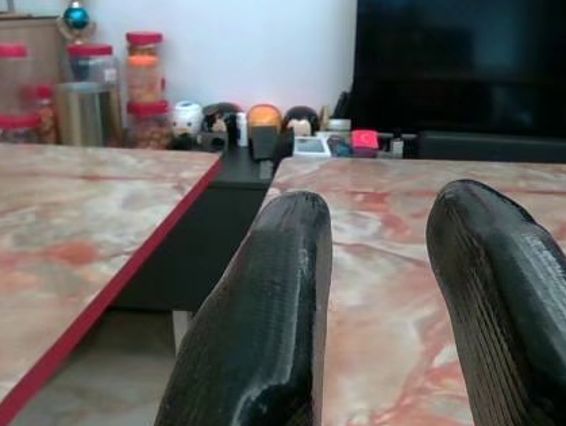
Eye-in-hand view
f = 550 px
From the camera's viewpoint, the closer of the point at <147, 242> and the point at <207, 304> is the point at <207, 304>.
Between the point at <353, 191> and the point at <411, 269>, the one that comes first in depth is the point at <411, 269>.
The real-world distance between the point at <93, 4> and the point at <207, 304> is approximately 1.658 metres.
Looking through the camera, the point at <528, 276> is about 0.066 metres away.
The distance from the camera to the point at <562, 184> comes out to 0.740 metres.
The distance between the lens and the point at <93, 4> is 1.536 metres.
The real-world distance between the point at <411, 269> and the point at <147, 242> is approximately 0.259 metres.
